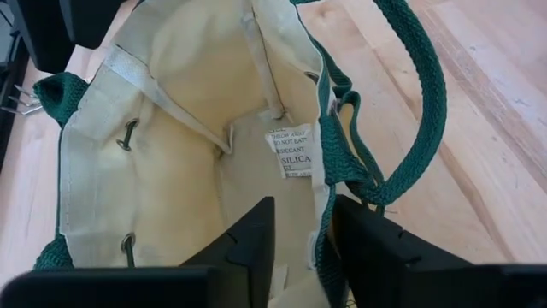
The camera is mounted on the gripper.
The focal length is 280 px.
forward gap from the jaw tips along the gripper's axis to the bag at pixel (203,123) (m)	0.138
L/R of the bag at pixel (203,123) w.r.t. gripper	left
